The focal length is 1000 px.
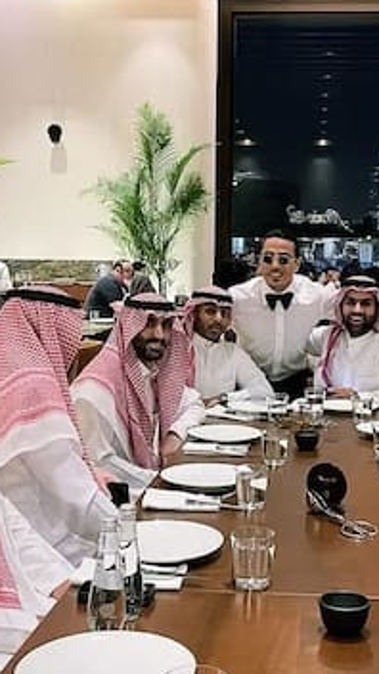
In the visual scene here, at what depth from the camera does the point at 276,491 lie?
2680 millimetres

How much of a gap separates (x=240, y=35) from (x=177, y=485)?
8909 mm

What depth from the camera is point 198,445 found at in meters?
3.20

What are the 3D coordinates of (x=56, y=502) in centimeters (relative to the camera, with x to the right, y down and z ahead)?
(-36, 45, 279)

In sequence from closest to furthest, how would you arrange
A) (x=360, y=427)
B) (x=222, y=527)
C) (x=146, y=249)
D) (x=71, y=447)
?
(x=222, y=527)
(x=71, y=447)
(x=360, y=427)
(x=146, y=249)

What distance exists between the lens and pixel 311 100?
10.8 meters

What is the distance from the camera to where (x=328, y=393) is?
4.56 m

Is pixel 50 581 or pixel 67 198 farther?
pixel 67 198

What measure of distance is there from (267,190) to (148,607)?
30.8 ft

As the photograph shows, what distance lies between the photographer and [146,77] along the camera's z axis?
10775 mm

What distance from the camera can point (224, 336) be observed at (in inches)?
195

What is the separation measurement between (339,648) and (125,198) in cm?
871

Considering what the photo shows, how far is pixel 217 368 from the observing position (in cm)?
502

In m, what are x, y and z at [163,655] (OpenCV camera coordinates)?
(-0.04, 0.48, 1.53)

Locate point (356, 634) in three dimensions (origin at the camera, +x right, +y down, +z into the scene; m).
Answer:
(0.28, 0.49, 1.66)

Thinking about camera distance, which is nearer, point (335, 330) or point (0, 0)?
point (335, 330)

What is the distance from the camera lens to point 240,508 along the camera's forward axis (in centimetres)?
235

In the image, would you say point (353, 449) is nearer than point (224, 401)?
Yes

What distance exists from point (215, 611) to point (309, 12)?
9.66 m

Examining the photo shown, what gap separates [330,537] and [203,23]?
9170 mm

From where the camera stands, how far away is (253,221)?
36.0 ft

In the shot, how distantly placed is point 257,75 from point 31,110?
2499 millimetres

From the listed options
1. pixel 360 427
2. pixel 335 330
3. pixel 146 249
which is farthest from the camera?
pixel 146 249
